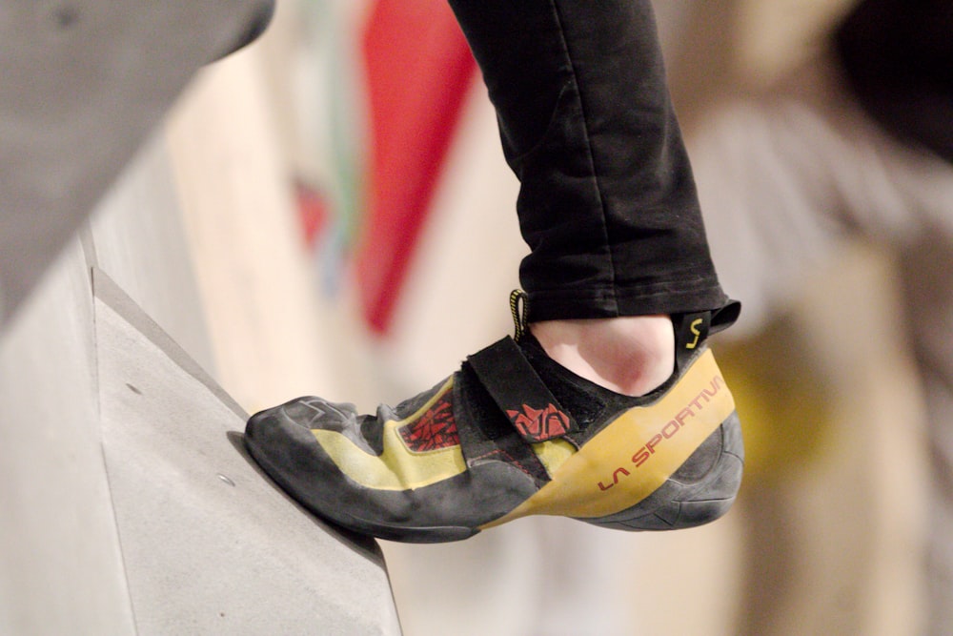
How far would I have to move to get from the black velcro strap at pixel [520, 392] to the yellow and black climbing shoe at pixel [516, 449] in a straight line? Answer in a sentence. Taking depth into account, the black velcro strap at pixel [520, 392] and the yellow and black climbing shoe at pixel [516, 449] are 29 mm apart.
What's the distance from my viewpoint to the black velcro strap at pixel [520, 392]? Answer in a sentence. The black velcro strap at pixel [520, 392] sits 559 mm from the camera.
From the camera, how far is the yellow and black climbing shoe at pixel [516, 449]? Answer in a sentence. The yellow and black climbing shoe at pixel [516, 449] appears at a camera distance of 561 mm.
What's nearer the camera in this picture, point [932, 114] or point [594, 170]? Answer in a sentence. Of point [594, 170] and point [932, 114], the one nearer the lens is point [594, 170].
